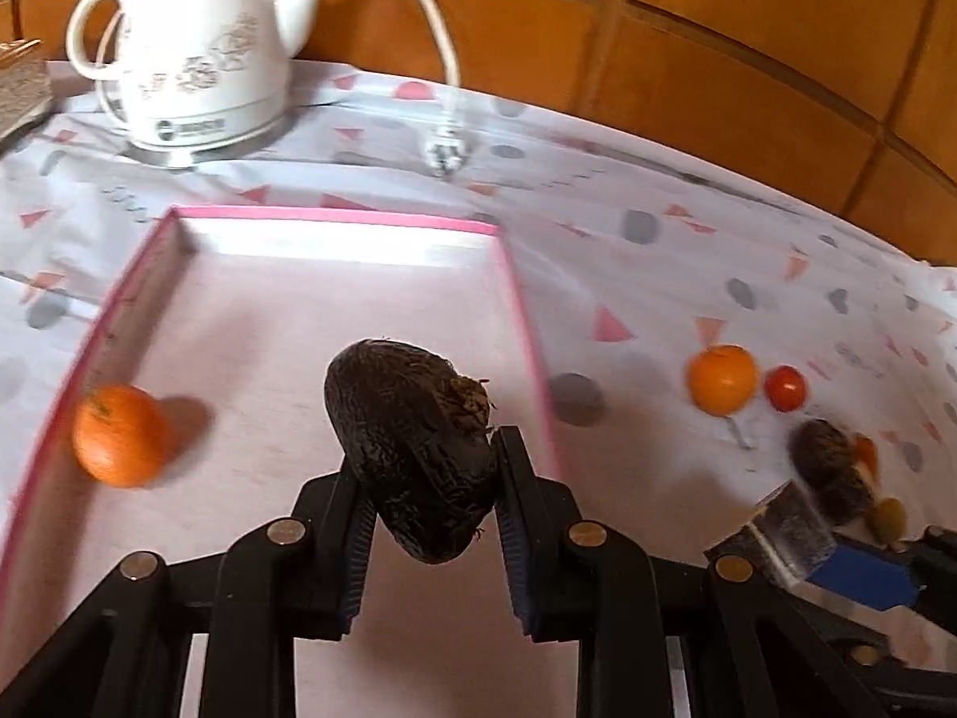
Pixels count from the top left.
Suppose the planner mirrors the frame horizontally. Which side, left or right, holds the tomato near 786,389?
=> Left
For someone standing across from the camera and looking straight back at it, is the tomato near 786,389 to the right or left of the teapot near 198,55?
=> Left
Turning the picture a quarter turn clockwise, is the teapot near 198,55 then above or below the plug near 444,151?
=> Above
